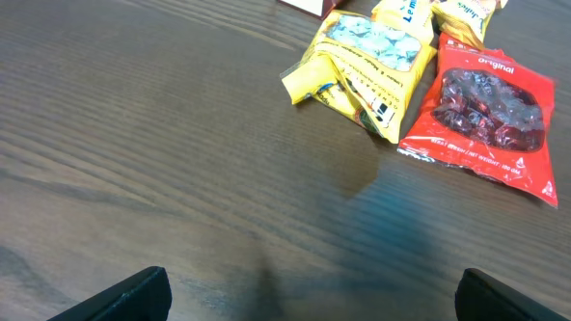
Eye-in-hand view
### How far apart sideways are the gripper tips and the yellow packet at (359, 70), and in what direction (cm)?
For the yellow packet at (359, 70): 3.5 cm to the right.

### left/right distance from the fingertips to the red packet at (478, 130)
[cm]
12.3 cm to the right, more or less.

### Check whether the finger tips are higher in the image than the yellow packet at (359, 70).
No.

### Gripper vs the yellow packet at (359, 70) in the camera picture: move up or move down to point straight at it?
Up, in the image.

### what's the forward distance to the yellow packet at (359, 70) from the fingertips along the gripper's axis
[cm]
The yellow packet at (359, 70) is 16.2 cm ahead.

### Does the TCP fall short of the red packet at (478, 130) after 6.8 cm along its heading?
yes

